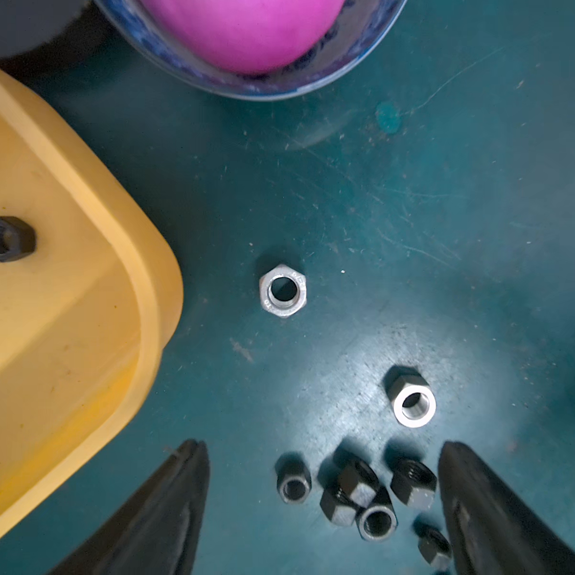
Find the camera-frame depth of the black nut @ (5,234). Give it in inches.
The depth of the black nut @ (5,234) is 5.9 inches.

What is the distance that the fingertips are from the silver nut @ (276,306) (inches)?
The distance from the fingertips to the silver nut @ (276,306) is 3.2 inches.

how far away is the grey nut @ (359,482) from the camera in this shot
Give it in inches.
The grey nut @ (359,482) appears at a camera distance of 6.8 inches.

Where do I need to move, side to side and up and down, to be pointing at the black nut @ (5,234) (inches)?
Centering the claw on the black nut @ (5,234) means moving it 5.8 inches left and 1.5 inches up.

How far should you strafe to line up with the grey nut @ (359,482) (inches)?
The left-right offset of the grey nut @ (359,482) with respect to the end effector is 0.7 inches right.

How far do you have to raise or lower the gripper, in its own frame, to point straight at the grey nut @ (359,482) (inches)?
In the gripper frame, the vertical correction needed to align with the grey nut @ (359,482) is 3.2 inches down.

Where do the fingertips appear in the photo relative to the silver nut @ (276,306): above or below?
The fingertips appear below the silver nut @ (276,306) in the photo.

